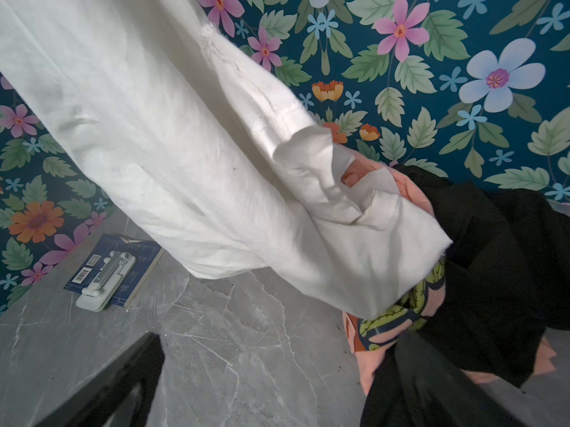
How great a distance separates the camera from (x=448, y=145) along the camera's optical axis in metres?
0.423

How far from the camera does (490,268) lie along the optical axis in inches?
11.32

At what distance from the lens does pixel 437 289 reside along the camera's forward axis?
255mm

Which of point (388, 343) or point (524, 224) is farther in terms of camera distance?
point (524, 224)

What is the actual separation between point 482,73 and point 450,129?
0.277 feet

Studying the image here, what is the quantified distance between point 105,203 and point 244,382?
673 mm

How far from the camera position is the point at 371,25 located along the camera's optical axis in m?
0.357

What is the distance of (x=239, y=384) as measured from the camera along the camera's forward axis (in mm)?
320

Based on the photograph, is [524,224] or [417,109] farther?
[417,109]

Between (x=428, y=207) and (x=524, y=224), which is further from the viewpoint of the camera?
(x=524, y=224)

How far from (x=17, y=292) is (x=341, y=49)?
0.885m

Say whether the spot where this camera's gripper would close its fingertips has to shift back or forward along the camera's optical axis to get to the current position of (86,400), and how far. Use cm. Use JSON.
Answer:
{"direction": "back", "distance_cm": 3.7}

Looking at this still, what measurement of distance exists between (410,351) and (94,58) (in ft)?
0.626

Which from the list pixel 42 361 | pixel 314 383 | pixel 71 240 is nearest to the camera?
pixel 314 383

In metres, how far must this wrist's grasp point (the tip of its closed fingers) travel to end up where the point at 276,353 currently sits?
0.274

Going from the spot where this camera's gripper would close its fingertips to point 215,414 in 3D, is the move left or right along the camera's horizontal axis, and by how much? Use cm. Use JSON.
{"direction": "left", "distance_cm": 8.4}

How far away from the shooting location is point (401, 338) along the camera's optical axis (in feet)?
0.308

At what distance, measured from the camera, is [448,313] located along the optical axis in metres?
0.286

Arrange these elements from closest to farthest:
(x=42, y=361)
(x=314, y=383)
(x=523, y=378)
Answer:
(x=523, y=378)
(x=314, y=383)
(x=42, y=361)

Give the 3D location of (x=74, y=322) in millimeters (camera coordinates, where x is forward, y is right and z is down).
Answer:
(442, -395, 192)

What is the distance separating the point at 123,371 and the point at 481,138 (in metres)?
0.515

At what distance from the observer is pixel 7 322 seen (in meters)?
0.479

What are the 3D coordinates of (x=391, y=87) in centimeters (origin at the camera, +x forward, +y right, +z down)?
(40.1, 17.8, -20.0)

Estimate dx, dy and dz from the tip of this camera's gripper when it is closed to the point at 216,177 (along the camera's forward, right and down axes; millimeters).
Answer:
(46, -37, -68)

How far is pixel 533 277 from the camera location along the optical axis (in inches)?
11.77

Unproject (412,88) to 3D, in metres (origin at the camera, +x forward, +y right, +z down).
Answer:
(0.390, 0.207, -0.191)

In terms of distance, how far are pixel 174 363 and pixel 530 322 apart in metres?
0.445
